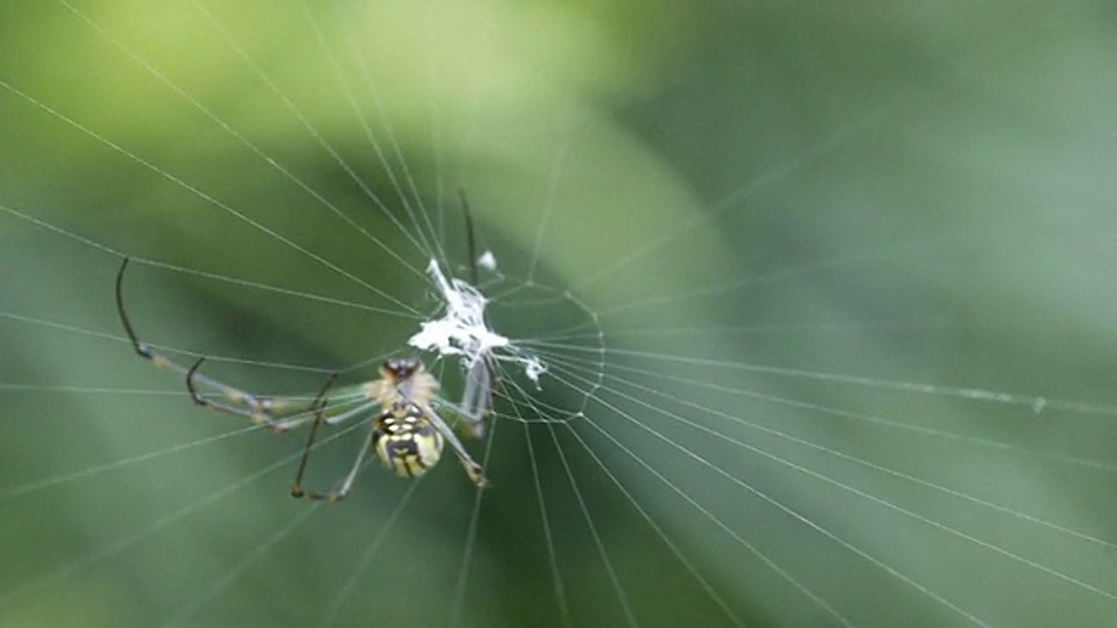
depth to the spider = 140mm.
